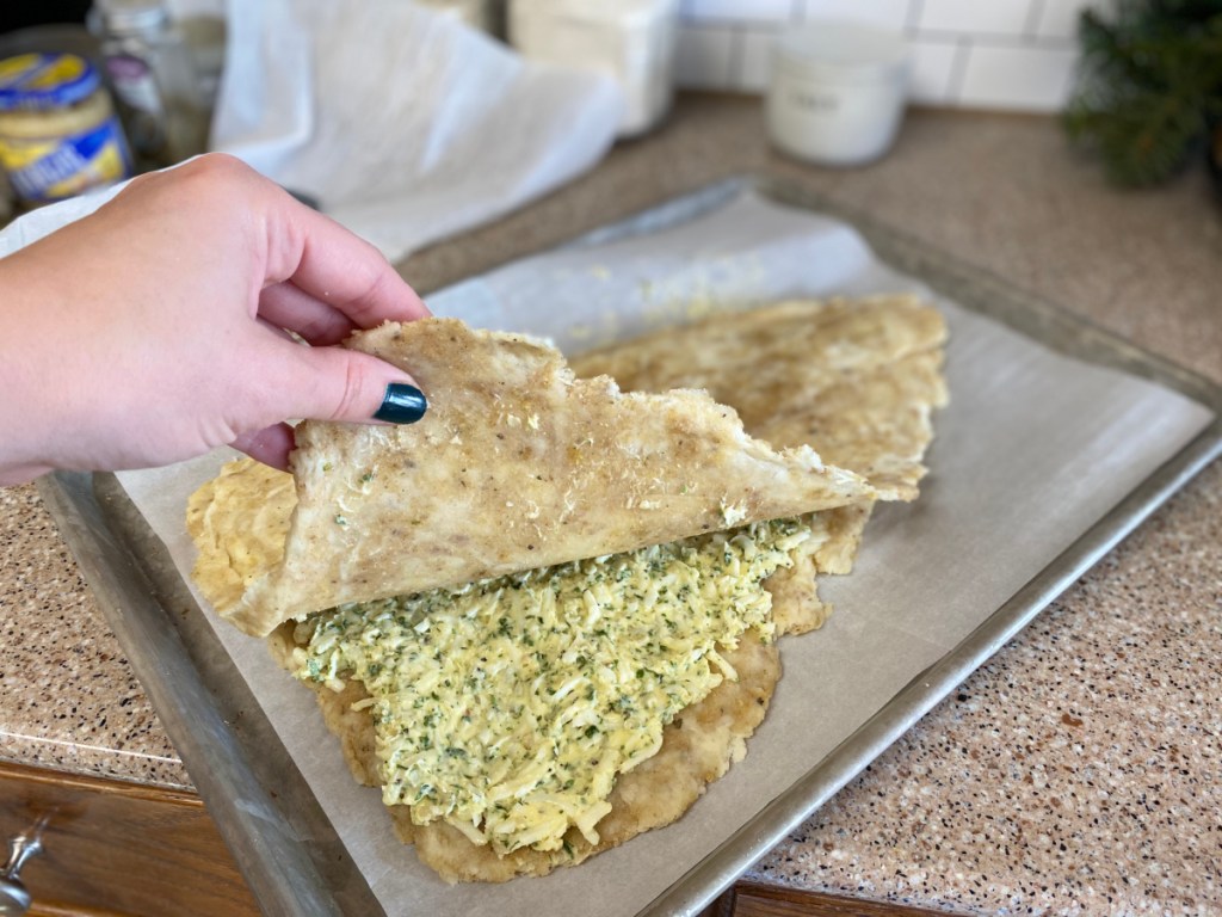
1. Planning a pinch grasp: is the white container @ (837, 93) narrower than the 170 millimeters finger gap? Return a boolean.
True
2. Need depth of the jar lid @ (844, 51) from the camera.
Around 964 millimeters.
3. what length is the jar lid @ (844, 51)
Around 98 millimeters, longest side.
